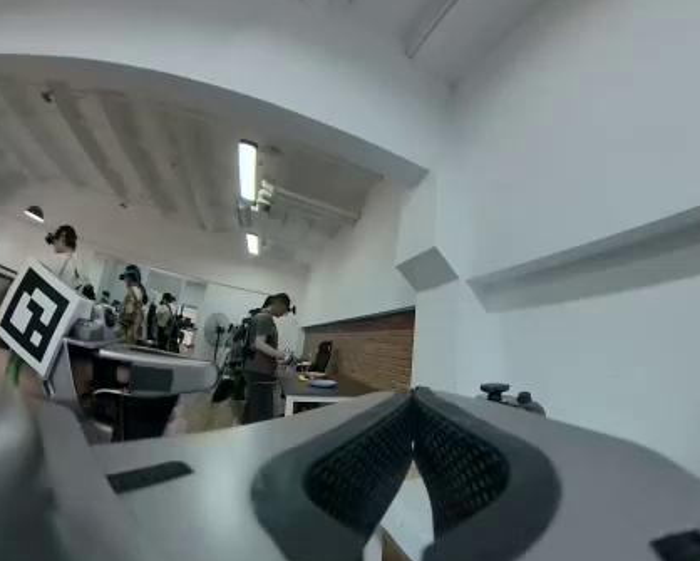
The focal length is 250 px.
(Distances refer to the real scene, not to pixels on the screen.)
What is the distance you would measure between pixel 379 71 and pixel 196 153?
2.925 meters

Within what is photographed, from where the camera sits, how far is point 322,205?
3.121 m

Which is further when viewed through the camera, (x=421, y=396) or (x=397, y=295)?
(x=397, y=295)

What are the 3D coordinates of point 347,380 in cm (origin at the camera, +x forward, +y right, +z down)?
(248.7, -5.0, 99.8)

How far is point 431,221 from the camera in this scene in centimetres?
117.0

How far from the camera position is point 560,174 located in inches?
26.06

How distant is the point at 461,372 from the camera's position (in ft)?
3.258

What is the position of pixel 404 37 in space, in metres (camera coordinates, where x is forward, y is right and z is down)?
(1.471, 0.309, -1.921)

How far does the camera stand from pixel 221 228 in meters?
5.586

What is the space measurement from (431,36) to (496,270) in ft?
5.517

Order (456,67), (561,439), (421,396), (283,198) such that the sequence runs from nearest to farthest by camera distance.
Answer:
(561,439)
(421,396)
(456,67)
(283,198)

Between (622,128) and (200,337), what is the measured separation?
6.677m

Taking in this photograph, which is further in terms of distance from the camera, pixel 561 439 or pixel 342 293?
pixel 342 293

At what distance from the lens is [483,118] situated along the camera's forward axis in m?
1.151

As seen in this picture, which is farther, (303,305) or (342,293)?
(303,305)

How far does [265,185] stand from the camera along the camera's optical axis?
9.568ft

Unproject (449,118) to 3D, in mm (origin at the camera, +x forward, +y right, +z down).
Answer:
(1466, 648, -1151)

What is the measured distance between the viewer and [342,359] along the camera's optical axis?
123.14 inches

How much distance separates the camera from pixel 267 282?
5.903 metres

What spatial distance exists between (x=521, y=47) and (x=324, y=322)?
3.793m

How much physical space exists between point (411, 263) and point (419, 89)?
4.084 feet

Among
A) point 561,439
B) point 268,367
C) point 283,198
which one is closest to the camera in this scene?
point 561,439

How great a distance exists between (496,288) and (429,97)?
1392 mm
